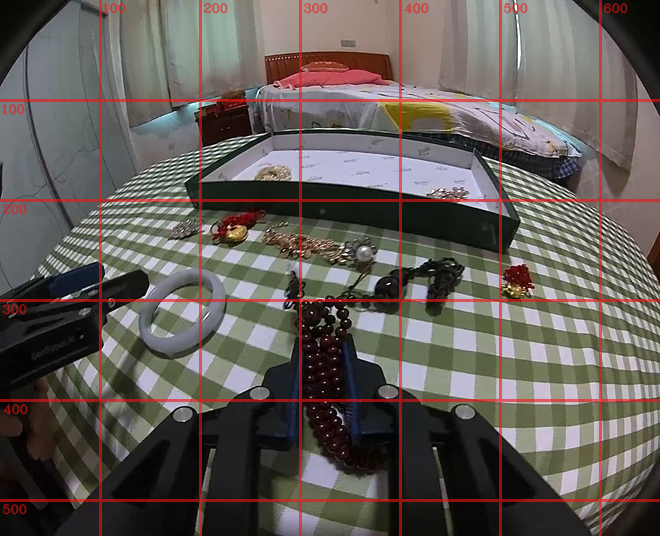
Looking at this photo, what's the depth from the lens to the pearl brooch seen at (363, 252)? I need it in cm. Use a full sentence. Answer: The pearl brooch seen at (363, 252) is at a depth of 16.6 cm.
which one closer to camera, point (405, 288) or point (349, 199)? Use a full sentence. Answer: Comparing point (405, 288) and point (349, 199), the smaller distance from the camera belongs to point (405, 288).
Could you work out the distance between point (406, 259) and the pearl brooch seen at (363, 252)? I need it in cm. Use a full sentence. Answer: The vector from point (406, 259) to the pearl brooch seen at (363, 252) has a length of 3.5 cm.
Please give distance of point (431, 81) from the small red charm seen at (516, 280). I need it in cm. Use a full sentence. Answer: A string stretched from point (431, 81) to the small red charm seen at (516, 280) would measure 251.8 cm.
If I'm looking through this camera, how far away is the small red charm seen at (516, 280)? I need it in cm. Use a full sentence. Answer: The z-distance from the camera to the small red charm seen at (516, 280) is 14.6 cm.
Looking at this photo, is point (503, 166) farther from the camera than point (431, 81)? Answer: no
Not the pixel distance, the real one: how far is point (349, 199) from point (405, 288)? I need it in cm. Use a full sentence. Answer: From point (349, 199) to point (405, 288) it is 8.5 cm.
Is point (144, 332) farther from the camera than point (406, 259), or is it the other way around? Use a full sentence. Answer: Between point (144, 332) and point (406, 259), the one lying at greater depth is point (406, 259).
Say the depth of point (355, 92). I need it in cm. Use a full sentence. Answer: The distance between the camera and point (355, 92) comes out to 60.6 cm.
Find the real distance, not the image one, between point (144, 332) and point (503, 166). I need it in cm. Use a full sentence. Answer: Going straight from point (144, 332) to point (503, 166) covers 52.0 cm.
